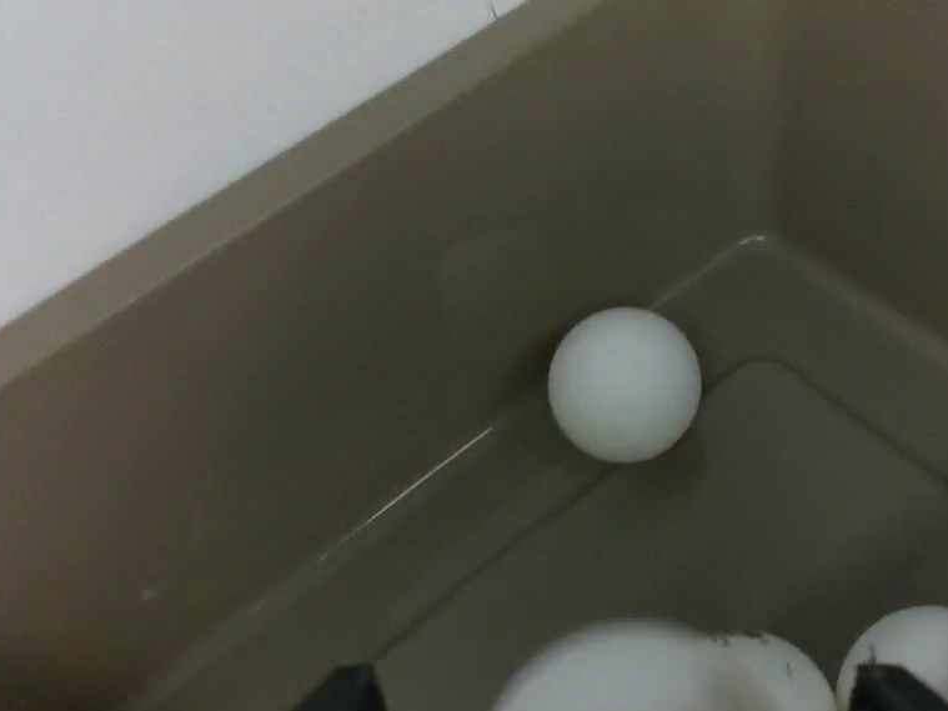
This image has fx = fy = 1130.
Q: What's the distance from my viewpoint to the plain ball @ column 622, row 372? [metres]
A: I'd estimate 0.283m.
Q: How far should the jaws open to grab the plain ball @ column 622, row 372? [metres]
A: Something like 0.040m.
